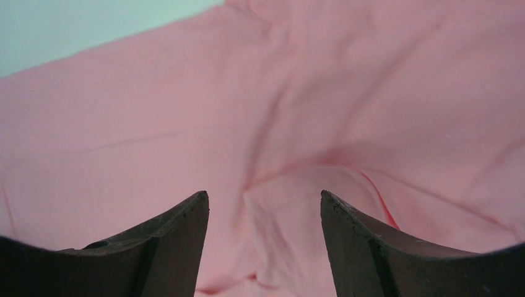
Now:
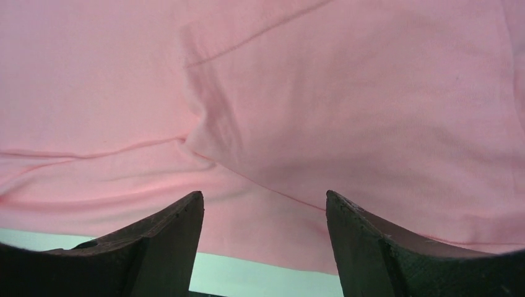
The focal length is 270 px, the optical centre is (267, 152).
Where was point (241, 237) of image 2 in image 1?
out of view
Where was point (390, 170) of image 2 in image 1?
out of view
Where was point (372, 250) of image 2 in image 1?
on the gripper
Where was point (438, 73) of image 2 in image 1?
out of view
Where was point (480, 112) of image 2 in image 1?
out of view
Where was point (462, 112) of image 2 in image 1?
out of view
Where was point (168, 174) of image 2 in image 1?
out of view
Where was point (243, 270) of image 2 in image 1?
out of view
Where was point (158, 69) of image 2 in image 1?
out of view
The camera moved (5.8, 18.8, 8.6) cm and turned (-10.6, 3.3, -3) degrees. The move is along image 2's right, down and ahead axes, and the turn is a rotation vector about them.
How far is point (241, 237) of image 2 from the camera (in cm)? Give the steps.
Match in image 1: out of view, so can't triangulate
Estimated depth ≈ 20.6 cm
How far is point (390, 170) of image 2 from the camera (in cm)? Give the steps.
Match in image 1: out of view, so can't triangulate
Estimated depth ≈ 16.2 cm
